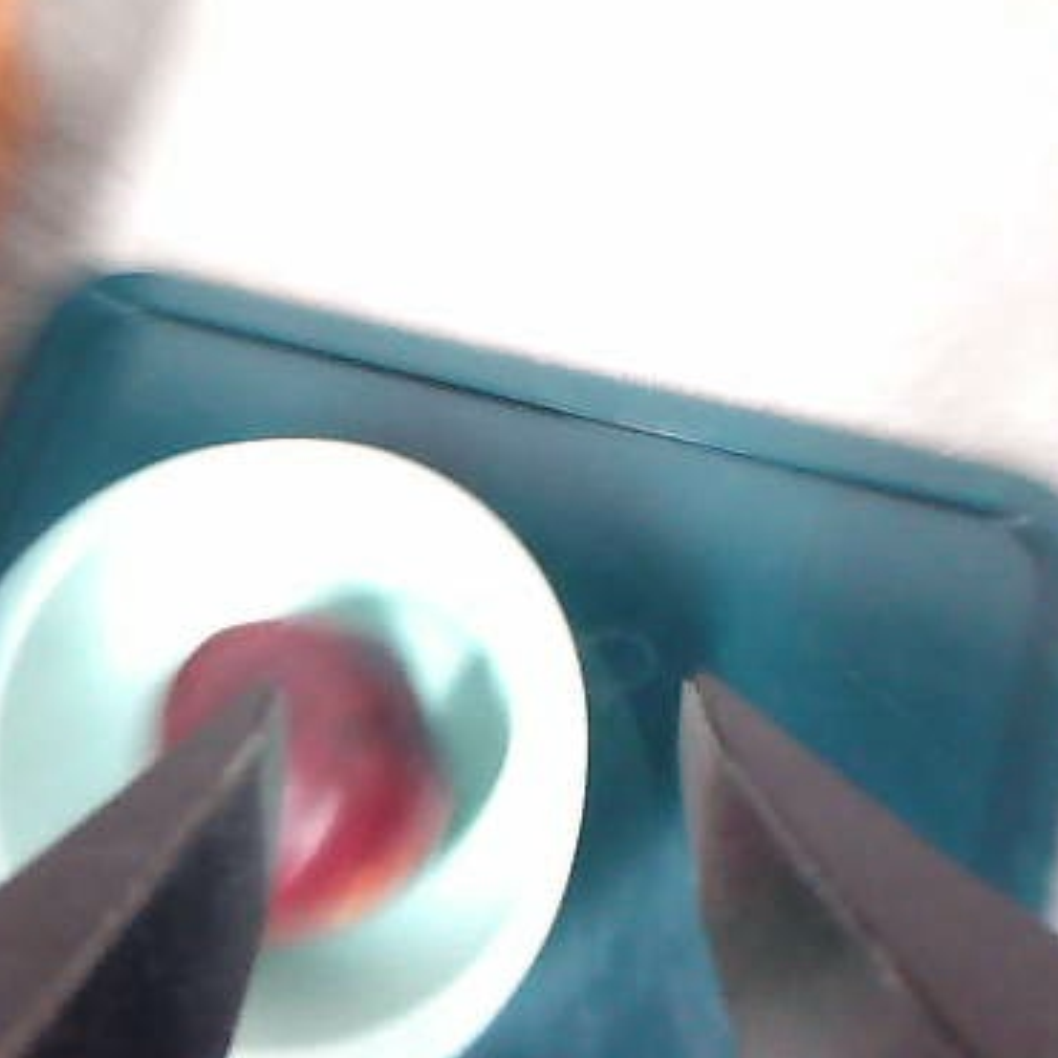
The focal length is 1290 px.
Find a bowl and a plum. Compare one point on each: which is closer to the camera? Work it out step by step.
Bowl: at (285, 526), depth ≈ 27.4 cm
Plum: at (368, 807), depth ≈ 24.0 cm
Depths: 24.0 < 27.4
Closer: plum
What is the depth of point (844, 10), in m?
0.34
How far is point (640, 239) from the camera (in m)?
0.33
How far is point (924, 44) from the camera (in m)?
0.33
